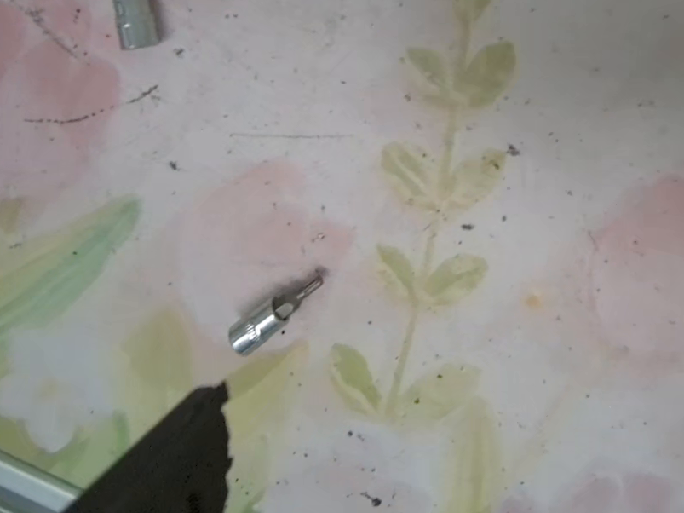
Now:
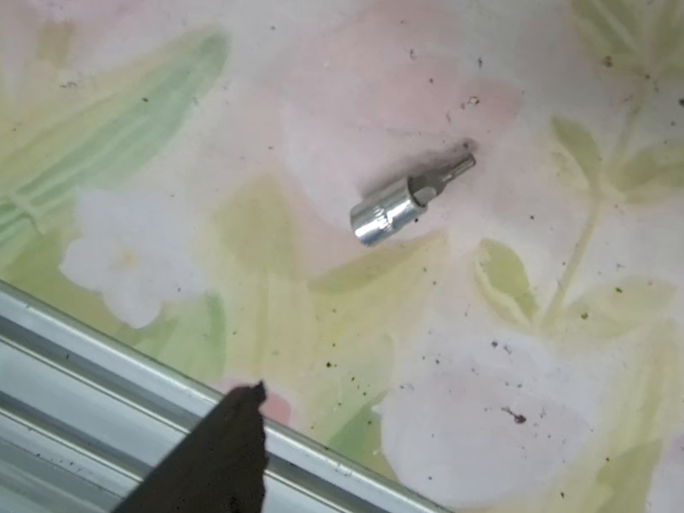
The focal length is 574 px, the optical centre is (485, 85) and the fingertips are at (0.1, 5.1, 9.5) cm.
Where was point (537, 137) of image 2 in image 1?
[367, 260]
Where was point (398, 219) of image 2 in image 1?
[265, 331]
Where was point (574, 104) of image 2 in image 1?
[390, 234]
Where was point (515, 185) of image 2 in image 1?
[355, 298]
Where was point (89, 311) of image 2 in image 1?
[11, 441]
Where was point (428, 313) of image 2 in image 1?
[296, 412]
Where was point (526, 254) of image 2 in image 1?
[368, 353]
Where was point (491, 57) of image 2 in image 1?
[330, 204]
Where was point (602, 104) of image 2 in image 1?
[410, 232]
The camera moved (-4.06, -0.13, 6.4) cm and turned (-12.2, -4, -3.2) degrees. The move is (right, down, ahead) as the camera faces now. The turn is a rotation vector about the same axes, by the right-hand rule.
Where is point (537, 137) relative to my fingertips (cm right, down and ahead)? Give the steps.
In image 1: (367, 260)
Lens distortion: small
With the camera's turn undone = (367, 260) rotated by (12.2, 4, 3.2) degrees = (406, 126)
Shift in x = 406 - 537 = -131 px
Pixels from centre = 406 - 485 = -79 px
Depth = (focal length * move right - pixels from centre * move ahead) / shift = (574 * (-4.06) - (-79) * 6.4) / (-131) = (-2330.44 - (-505.6)) / (-131) = -1824.84 / (-131) = 13.9 cm
Right of the camera = (x - centre x) * depth / focal length = (537 - 485) * 13.9 / 574 = 1.3 cm
Down from the camera = (y - centre y) * depth / focal length = (137 - 85) * 13.9 / 574 = 1.3 cm
From the fingertips = (right, down, depth) - fingertips = (1.3, 1.3, 13.9) - (0.1, 5.1, 9.5) = (1.2, -3.8, 4.4) cm
Between the fingers? no
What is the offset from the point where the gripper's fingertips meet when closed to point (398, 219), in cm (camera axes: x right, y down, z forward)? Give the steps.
In image 1: (265, 331)
Lens distortion: small
With the camera's turn undone = (265, 331) rotated by (12.2, 4, 3.2) degrees = (313, 182)
Shift in x = 313 - 398 = -85 px
Pixels from centre = 313 - 485 = -172 px
Depth = (focal length * move right - pixels from centre * move ahead) / shift = (574 * (-4.06) - (-172) * 6.4) / (-85) = (-2330.44 - (-1100.8)) / (-85) = -1229.64 / (-85) = 14.5 cm
Right of the camera: about -2.2 cm
Down from the camera: about 3.2 cm
From the fingertips = (right, down, depth) - fingertips = (-2.2, 3.2, 14.5) - (0.1, 5.1, 9.5) = (-2.3, -1.9, 5.0) cm
Between the fingers? no
